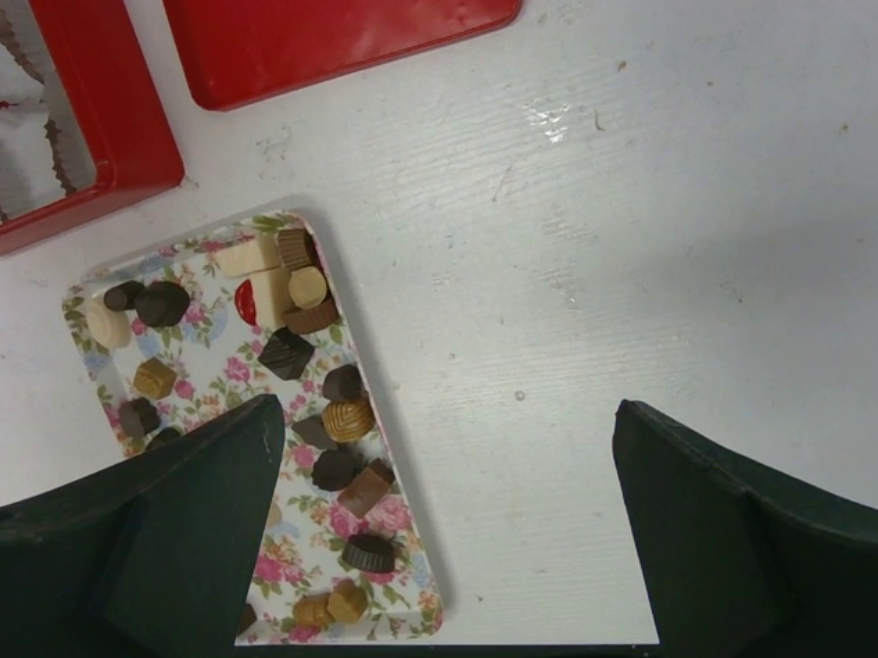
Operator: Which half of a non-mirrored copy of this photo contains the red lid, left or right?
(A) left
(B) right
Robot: A
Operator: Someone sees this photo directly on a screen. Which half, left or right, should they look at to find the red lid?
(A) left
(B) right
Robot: A
